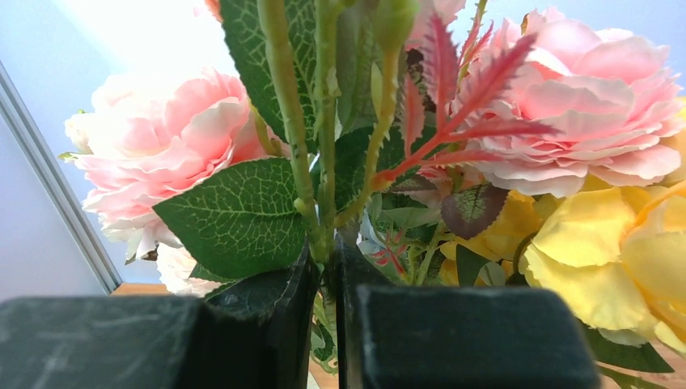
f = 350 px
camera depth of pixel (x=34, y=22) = 58.8cm
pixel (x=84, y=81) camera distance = 62.3cm
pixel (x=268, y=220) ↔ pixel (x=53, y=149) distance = 85.1cm
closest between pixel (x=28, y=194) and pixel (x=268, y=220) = pixel (x=268, y=220)
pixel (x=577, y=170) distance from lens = 11.7cm
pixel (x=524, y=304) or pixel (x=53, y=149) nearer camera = pixel (x=524, y=304)
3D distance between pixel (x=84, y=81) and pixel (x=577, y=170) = 76.7cm
